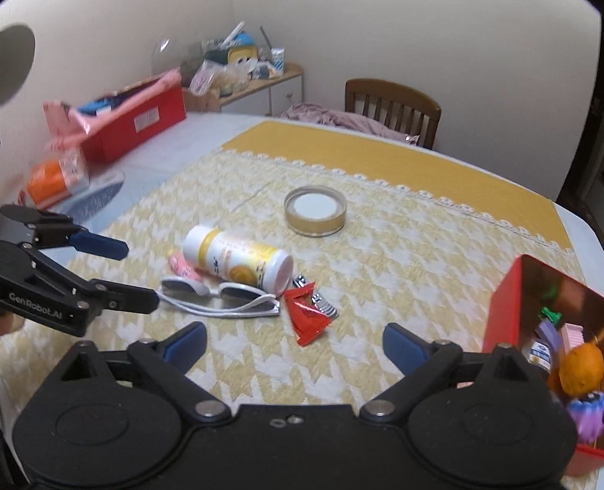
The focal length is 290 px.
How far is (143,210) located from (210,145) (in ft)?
0.751

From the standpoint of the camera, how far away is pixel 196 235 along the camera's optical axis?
0.899 ft

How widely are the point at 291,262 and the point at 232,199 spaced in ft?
0.581

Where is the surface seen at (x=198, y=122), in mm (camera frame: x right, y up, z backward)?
(-271, 325, -678)

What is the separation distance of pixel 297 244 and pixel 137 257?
0.196m

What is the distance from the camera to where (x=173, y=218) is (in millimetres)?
367

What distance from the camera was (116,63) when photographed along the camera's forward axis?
597mm

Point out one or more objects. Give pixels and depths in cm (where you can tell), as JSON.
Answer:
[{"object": "purple toy", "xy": [589, 416]}, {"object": "red snack wrapper", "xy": [308, 313], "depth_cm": 23.8}]

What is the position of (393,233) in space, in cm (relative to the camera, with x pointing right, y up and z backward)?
(11.2, 1.5, -34.3)

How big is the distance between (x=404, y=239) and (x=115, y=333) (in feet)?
1.111

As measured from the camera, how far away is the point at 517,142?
2.988ft

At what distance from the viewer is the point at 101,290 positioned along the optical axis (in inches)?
5.52

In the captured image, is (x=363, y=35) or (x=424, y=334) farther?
(x=363, y=35)

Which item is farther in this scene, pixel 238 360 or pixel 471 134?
pixel 471 134

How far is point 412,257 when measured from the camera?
31.2 centimetres

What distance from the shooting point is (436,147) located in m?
1.108

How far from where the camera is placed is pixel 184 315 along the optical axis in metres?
0.254
